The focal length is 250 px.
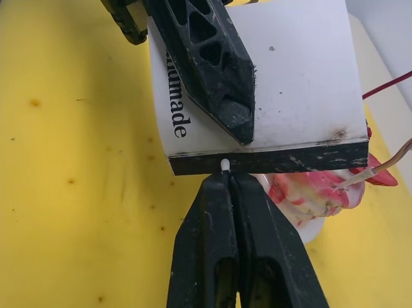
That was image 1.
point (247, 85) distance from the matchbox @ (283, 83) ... 0.6 inches
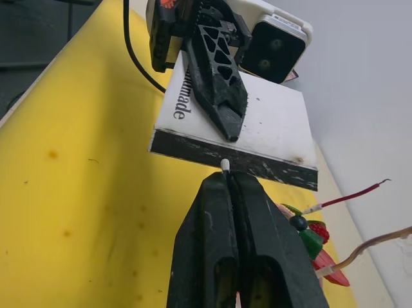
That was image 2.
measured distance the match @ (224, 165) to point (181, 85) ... 2.1 inches
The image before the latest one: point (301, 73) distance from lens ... 3.9 inches
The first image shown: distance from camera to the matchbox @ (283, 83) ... 4.0 inches
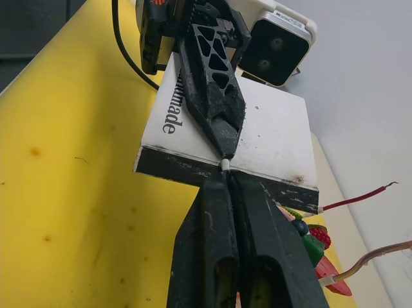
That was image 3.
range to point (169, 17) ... 5.2 inches
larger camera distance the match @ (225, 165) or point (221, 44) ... point (221, 44)
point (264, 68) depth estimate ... 7.3 inches
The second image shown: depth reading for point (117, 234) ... 7.0 inches
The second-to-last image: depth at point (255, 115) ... 5.3 inches
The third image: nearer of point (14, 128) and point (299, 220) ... point (14, 128)
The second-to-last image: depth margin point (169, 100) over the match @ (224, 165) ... 0.8 inches
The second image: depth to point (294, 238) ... 2.6 inches
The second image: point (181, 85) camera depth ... 5.2 inches
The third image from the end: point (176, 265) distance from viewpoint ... 2.4 inches
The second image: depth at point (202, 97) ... 5.0 inches
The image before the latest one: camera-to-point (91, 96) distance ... 9.1 inches
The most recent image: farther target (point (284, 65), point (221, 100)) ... point (284, 65)
